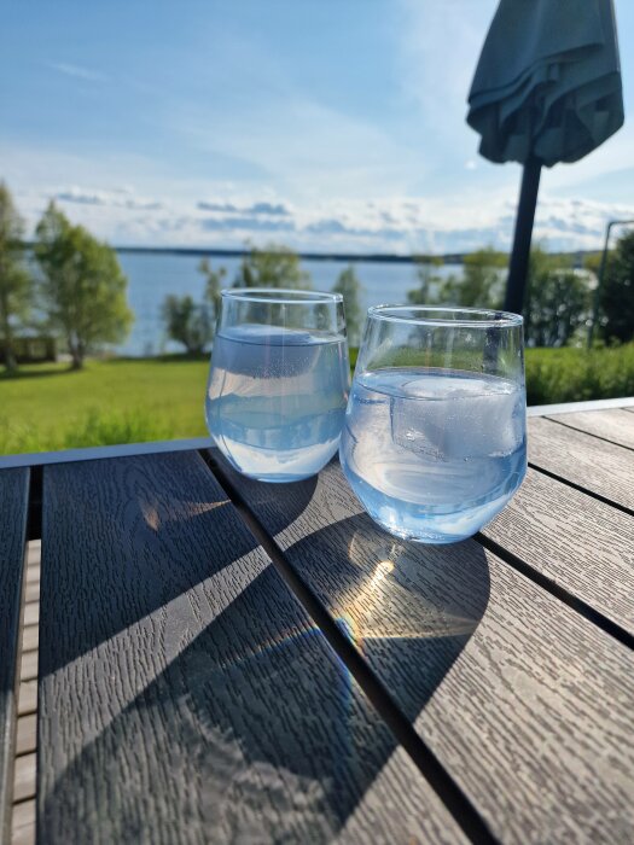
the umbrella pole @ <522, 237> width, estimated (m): 0.05
